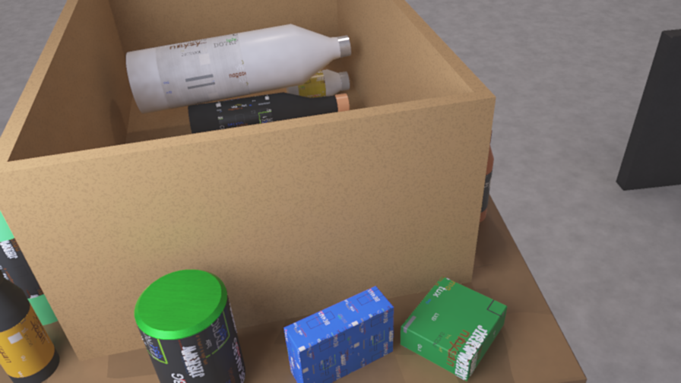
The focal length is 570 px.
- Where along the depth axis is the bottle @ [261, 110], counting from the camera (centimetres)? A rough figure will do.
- The bottle @ [261, 110] is at a depth of 81 cm.
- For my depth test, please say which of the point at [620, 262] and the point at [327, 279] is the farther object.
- Between the point at [620, 262] and the point at [327, 279], the one lying at greater depth is the point at [620, 262].
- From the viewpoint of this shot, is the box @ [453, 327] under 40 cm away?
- No.
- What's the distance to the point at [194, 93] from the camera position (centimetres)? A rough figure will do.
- From where the picture was taken, the point at [194, 93] is about 79 cm away.
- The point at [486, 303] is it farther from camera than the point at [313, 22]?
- No.
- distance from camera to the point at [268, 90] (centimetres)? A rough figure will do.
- The distance from the camera to the point at [268, 90] comes out to 83 cm.
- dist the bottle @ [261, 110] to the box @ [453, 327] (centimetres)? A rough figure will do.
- The bottle @ [261, 110] and the box @ [453, 327] are 43 cm apart.
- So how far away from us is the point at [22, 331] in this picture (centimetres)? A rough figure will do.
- The depth of the point at [22, 331] is 50 cm.
